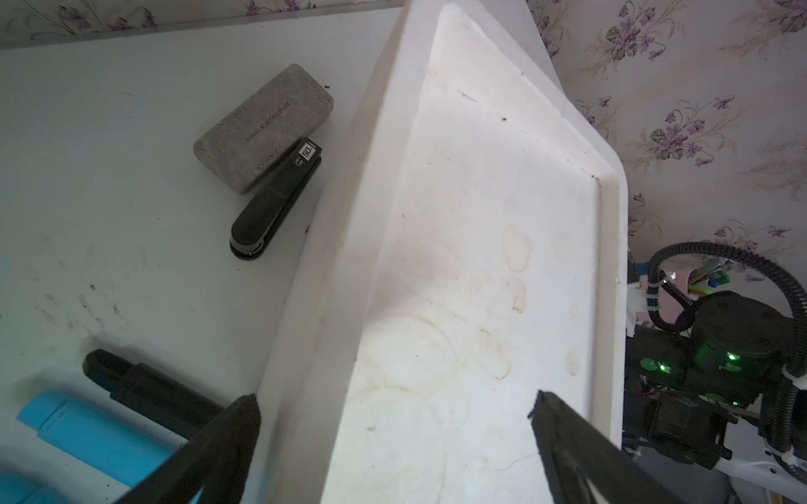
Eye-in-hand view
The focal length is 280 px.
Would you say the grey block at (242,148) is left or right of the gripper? left
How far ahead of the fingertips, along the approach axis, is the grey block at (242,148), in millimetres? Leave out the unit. 262
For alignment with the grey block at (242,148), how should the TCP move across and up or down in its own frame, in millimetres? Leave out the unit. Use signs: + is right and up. [-172, 40]
